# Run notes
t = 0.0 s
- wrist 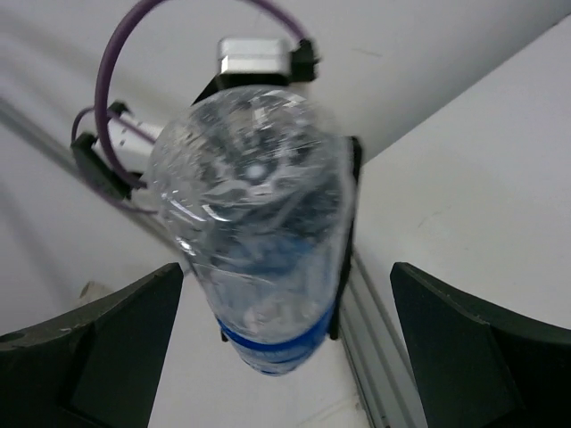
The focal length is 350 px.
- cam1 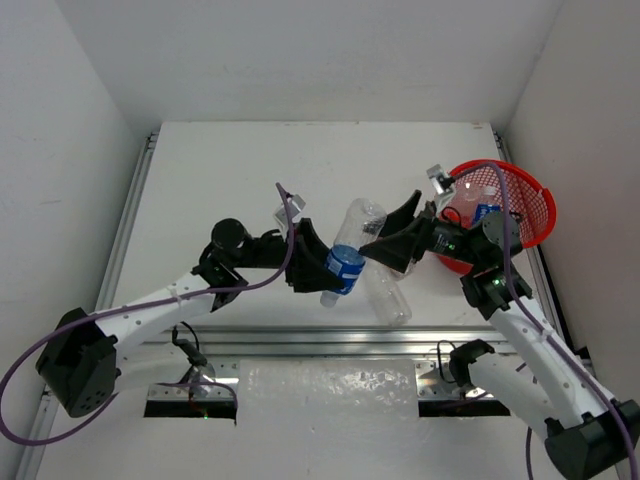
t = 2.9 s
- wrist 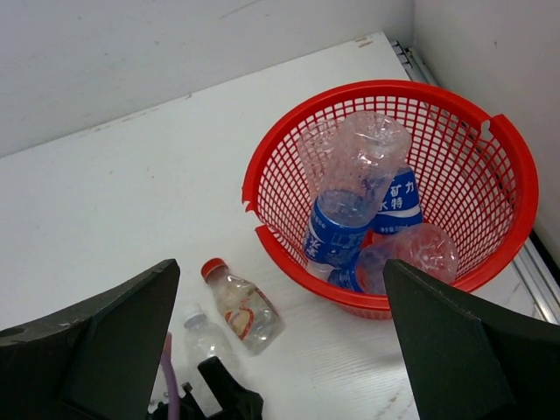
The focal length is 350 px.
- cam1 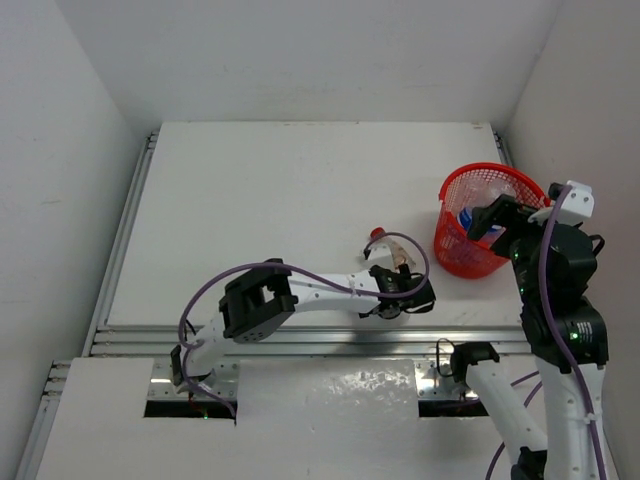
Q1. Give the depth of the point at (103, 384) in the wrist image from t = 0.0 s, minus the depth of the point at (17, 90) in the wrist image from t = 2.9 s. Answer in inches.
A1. -23.8 in

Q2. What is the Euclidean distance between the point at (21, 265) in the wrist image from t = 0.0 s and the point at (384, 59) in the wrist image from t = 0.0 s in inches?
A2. around 42.9 in

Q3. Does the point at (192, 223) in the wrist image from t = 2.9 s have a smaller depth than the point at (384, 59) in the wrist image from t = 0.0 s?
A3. yes

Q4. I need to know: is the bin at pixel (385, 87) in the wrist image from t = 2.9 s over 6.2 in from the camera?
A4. yes

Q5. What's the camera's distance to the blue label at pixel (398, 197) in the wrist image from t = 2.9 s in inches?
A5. around 15.2 in

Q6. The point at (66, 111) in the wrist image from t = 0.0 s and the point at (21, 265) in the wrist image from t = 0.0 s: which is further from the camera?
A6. the point at (21, 265) in the wrist image from t = 0.0 s

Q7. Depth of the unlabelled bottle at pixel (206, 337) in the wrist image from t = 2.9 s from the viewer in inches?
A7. around 19.7 in

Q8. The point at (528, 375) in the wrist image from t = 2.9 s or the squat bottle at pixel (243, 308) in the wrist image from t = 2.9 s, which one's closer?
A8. the point at (528, 375) in the wrist image from t = 2.9 s

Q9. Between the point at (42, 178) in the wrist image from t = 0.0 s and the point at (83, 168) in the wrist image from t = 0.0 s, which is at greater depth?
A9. the point at (42, 178) in the wrist image from t = 0.0 s

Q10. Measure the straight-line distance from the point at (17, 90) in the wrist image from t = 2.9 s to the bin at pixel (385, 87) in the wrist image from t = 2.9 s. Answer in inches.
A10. around 29.1 in

